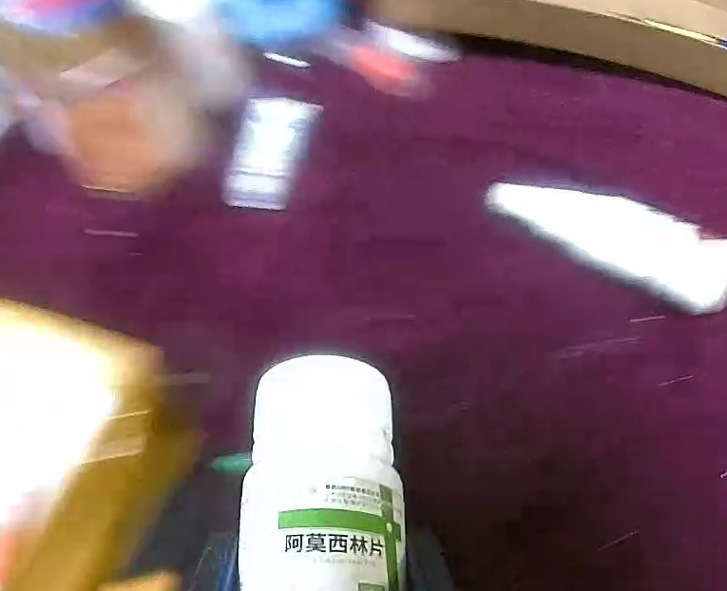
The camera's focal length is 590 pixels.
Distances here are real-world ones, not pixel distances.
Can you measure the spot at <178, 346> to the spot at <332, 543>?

15.4cm

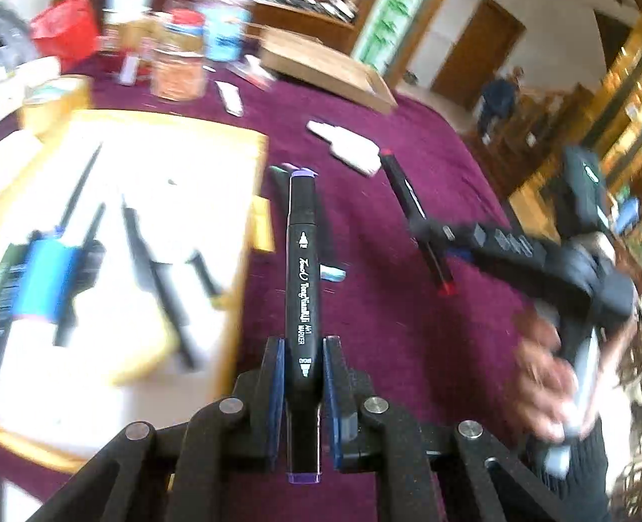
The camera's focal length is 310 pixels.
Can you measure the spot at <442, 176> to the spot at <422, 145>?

10.6cm

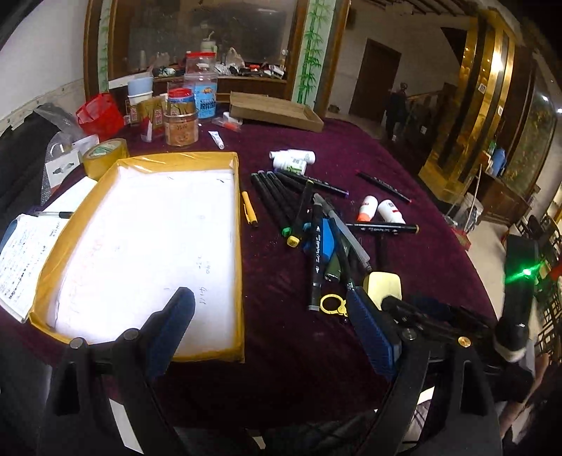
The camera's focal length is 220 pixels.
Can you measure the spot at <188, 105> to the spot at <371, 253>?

45.4cm

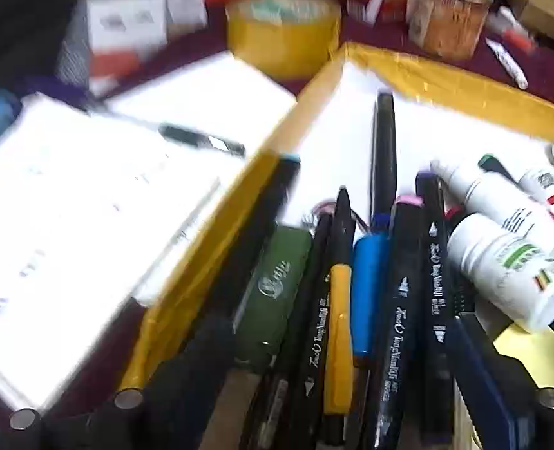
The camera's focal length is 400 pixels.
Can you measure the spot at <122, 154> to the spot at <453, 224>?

20.8cm

